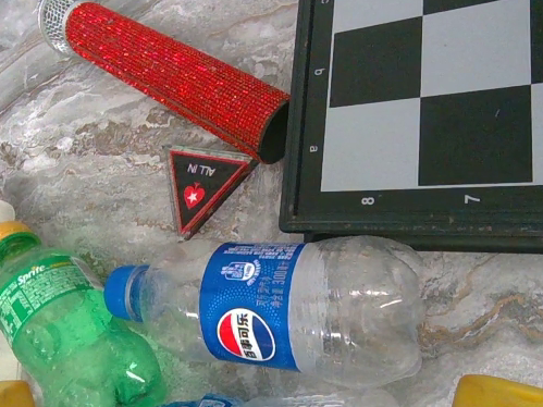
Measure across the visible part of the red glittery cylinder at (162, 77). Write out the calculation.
Physical span ≈ 3.7 cm
Endpoints: (152, 97), (181, 42)
Apparent span = √((181 − 152)² + (97 − 42)²) = 62 px
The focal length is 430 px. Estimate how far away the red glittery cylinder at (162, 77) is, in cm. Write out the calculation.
Distance = focal length × physical span ÷ apparent span = 430 × 3.7 ÷ 62 = 25.7 cm
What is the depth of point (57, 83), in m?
0.36
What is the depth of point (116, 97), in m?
0.32
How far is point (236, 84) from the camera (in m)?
0.23
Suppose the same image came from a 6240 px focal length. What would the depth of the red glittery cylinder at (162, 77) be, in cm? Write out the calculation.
Distance = focal length × physical span ÷ apparent span = 6240 × 3.7 ÷ 62 = 372.4 cm
